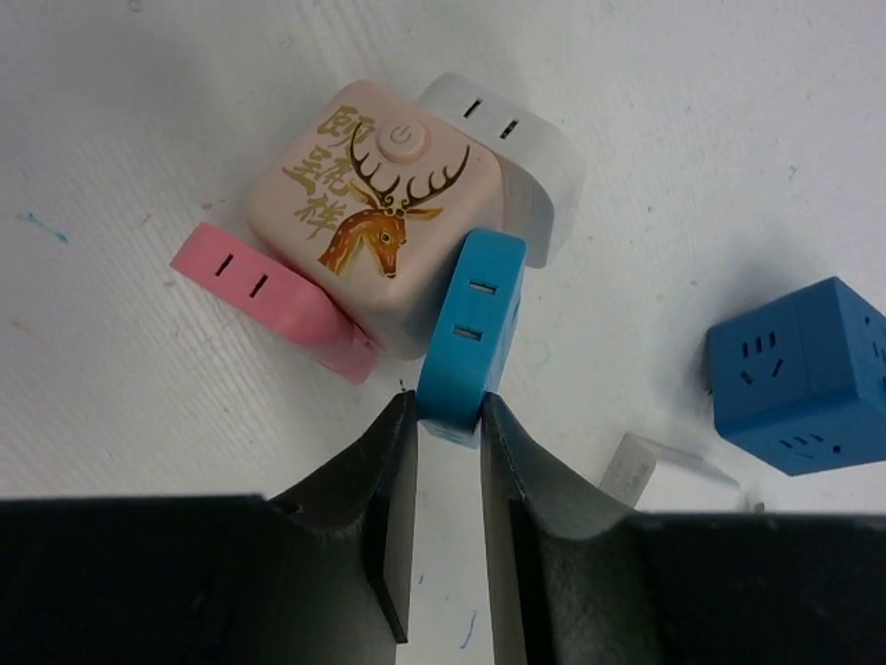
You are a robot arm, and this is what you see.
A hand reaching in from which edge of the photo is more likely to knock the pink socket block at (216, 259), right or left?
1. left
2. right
1
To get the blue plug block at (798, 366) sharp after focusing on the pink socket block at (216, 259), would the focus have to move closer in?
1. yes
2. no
2
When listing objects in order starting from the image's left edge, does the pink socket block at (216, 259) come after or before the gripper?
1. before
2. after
1
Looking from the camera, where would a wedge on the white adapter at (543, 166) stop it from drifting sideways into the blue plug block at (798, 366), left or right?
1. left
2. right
2
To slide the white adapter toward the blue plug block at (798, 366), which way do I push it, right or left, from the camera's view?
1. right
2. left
1
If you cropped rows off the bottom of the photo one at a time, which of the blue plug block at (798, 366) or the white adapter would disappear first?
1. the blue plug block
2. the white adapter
1
